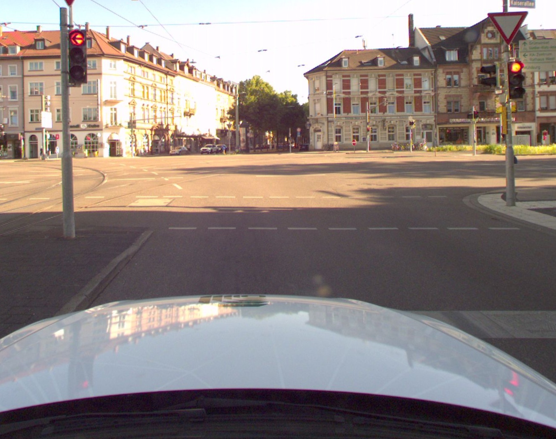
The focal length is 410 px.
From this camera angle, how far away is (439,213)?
8.96 m

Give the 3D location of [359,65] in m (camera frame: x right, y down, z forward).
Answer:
(11.38, -21.32, 56.77)

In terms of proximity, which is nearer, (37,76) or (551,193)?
(551,193)

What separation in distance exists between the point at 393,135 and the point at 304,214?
58004 millimetres

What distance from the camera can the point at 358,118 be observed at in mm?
57426

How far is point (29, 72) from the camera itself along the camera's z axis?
51.4m

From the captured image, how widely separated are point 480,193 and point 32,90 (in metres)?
59.2

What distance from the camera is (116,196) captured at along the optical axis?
10628 mm

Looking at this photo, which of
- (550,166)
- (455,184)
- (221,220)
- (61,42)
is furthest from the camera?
(550,166)

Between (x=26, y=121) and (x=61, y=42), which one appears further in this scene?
(x=26, y=121)

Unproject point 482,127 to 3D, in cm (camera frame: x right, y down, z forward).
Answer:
(3103, -1438, 6627)

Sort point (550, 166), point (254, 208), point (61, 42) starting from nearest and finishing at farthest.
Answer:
1. point (61, 42)
2. point (254, 208)
3. point (550, 166)

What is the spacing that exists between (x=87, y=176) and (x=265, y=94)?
55122 millimetres

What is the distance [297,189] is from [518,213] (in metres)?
5.53

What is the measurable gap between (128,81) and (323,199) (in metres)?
54.7

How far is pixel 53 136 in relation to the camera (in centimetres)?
5351

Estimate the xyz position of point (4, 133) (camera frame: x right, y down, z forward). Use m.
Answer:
(-38.51, -11.39, 52.24)

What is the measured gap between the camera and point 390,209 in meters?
9.31

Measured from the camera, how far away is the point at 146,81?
61.7 metres

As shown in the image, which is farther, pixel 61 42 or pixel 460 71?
pixel 460 71

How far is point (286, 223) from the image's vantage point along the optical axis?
299 inches

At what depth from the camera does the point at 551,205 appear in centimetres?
942

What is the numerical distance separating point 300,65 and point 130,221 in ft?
56.5
